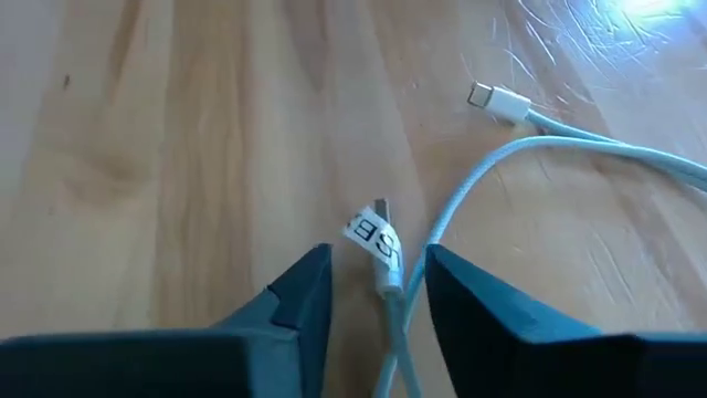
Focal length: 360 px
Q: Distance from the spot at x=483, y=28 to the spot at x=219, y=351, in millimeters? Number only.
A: 178
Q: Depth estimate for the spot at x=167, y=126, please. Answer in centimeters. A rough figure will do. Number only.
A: 12
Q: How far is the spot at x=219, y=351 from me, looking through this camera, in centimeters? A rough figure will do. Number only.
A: 4
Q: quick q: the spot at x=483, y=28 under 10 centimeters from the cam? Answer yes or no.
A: No
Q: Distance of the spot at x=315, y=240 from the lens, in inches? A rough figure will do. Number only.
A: 4
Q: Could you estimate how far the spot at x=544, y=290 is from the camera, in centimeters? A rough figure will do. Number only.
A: 11
